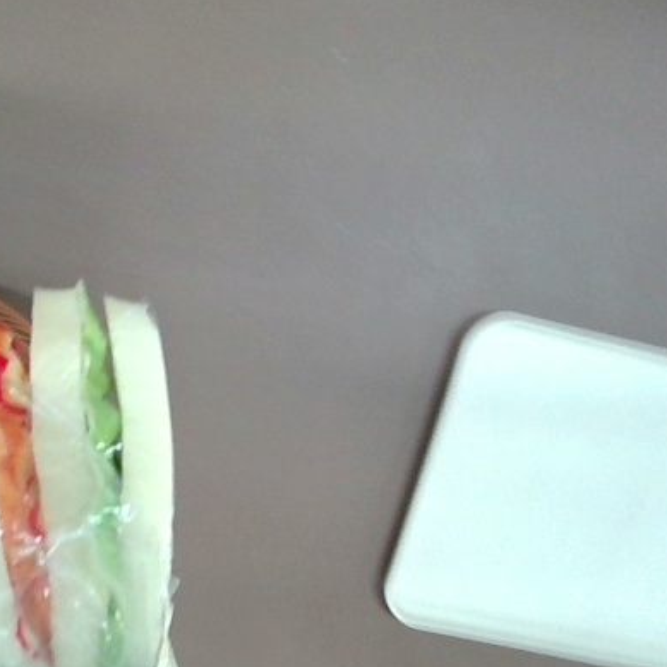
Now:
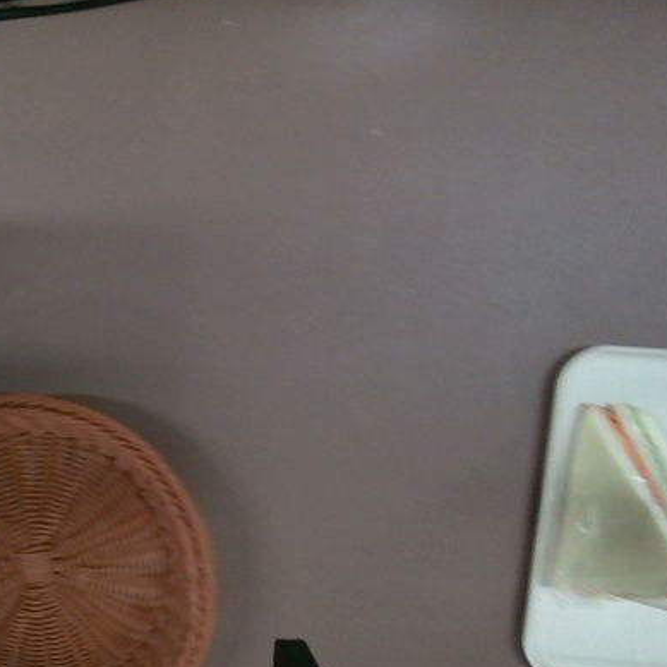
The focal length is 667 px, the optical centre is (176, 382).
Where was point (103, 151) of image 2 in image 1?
[44, 13]
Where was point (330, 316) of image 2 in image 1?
[258, 240]
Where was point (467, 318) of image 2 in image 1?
[391, 265]
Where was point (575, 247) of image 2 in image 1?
[504, 212]
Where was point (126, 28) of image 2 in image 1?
out of view
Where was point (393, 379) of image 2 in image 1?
[310, 315]
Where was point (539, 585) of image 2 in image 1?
[410, 534]
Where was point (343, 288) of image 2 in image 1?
[276, 213]
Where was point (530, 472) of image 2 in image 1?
[422, 426]
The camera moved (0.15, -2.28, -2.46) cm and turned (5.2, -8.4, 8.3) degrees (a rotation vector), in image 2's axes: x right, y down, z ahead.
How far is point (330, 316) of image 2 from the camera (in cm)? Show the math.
In image 1: (258, 240)
Lens distortion: small
Corrected for the turn = (258, 240) rotated by (-5.2, 8.4, -8.3) degrees = (340, 282)
Shift in y = 282 - 316 = -34 px
Pixels from centre = 282 - 382 = -100 px
Depth = (focal length · move down - pixels from centre · move ahead) / shift = (667 · (-2.28) - (-100) · (-2.46)) / (-34) = (-1520.76 - 246) / (-34) = -1766.76 / (-34) = 52.0 cm
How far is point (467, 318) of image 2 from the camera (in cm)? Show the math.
In image 1: (391, 265)
Lens distortion: small
Corrected for the turn = (391, 265) rotated by (-5.2, 8.4, -8.3) degrees = (485, 283)
Shift in y = 283 - 318 = -35 px
Pixels from centre = 283 - 382 = -99 px
Depth = (focal length · move down - pixels from centre · move ahead) / shift = (667 · (-2.28) - (-99) · (-2.46)) / (-35) = (-1520.76 - 243.54) / (-35) = -1764.3 / (-35) = 50.4 cm
